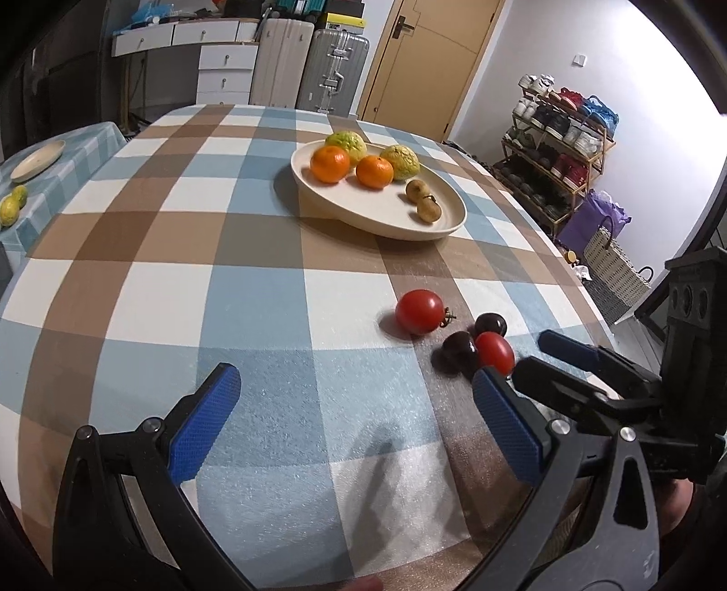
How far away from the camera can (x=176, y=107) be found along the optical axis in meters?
1.475

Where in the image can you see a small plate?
[39, 154]

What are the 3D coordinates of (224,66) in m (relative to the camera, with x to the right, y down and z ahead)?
(-0.772, -1.278, 1.122)

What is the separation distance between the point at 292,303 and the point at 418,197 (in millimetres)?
197

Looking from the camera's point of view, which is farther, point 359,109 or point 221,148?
point 359,109

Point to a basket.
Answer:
(614,272)

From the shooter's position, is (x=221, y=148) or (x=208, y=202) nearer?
(x=208, y=202)

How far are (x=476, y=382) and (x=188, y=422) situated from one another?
110mm

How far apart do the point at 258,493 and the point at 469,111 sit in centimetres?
300.6

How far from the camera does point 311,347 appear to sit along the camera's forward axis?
0.158 m

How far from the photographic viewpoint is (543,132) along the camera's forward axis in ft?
3.965

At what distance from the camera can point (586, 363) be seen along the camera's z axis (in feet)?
0.512

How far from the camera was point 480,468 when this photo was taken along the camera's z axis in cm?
12.8

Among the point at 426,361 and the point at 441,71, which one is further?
the point at 441,71

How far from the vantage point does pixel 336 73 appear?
1.346m

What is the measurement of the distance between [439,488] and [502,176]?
195.3 cm

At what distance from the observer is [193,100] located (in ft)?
4.921

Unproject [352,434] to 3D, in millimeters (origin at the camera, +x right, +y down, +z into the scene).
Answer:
(-2, 77, 129)

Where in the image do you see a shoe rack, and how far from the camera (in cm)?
(559, 150), 127.4 cm

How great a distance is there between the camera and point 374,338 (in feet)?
0.571
